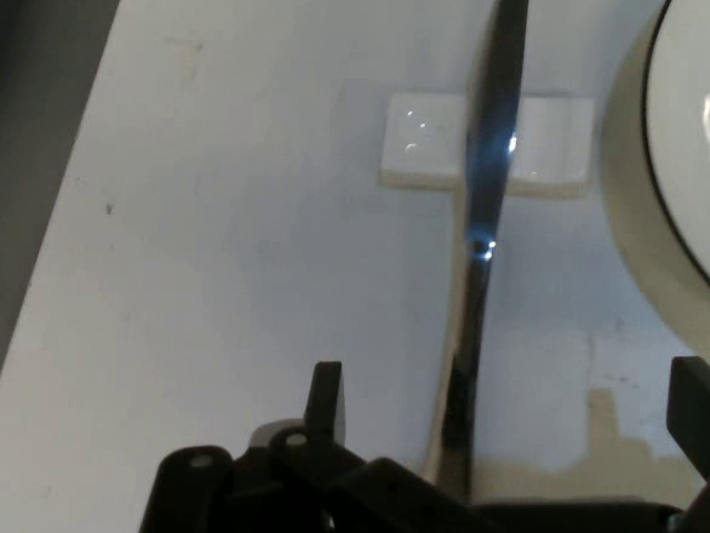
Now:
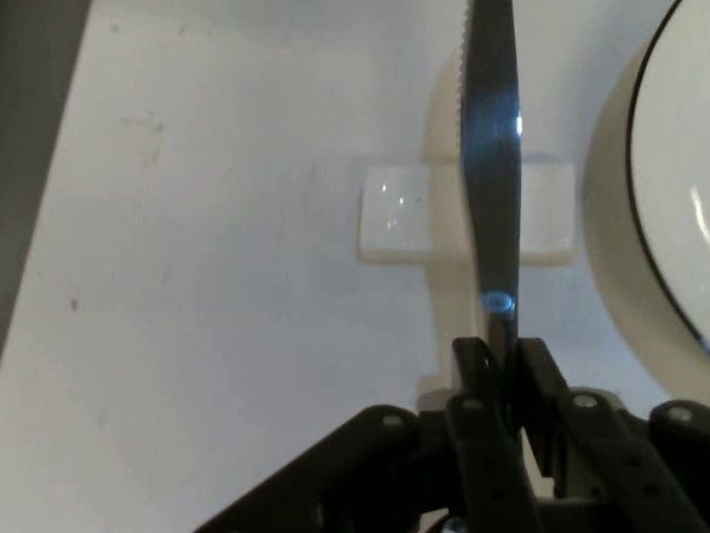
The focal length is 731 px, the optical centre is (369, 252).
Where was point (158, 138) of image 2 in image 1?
[196, 57]
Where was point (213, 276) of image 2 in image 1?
[241, 191]
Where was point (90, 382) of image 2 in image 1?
[121, 282]
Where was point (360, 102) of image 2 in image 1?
[392, 32]
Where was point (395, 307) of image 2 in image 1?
[411, 230]
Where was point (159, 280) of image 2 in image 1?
[190, 192]
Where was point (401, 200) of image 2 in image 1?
[423, 126]
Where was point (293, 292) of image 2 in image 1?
[315, 210]
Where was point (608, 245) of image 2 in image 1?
[621, 182]
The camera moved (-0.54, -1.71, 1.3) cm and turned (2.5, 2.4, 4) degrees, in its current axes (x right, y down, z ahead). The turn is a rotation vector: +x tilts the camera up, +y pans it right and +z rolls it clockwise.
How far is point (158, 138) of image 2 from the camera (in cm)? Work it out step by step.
In image 1: (196, 57)
Lens distortion: small
Without the rotation = (196, 57) rotated by (-2.5, -2.4, -4) degrees = (153, 102)
Disparity in y = 102 - 138 = -36 px
Pixels from centre = 102 - 252 = -150 px
Depth = (focal length * move down - pixels from centre * move ahead) / disparity = (731 * (-1.71) - (-150) * 1.3) / (-36) = (-1250.01 - (-195)) / (-36) = -1055.01 / (-36) = 29.3 cm
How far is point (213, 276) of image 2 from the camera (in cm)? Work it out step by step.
In image 1: (241, 191)
Lens distortion: small
Without the rotation = (241, 191) rotated by (-2.5, -2.4, -4) degrees = (207, 233)
Disparity in y = 233 - 276 = -43 px
Pixels from centre = 233 - 252 = -19 px
Depth = (focal length * move down - pixels from centre * move ahead) / disparity = (731 * (-1.71) - (-19) * 1.3) / (-43) = (-1250.01 - (-24.7)) / (-43) = -1225.31 / (-43) = 28.5 cm
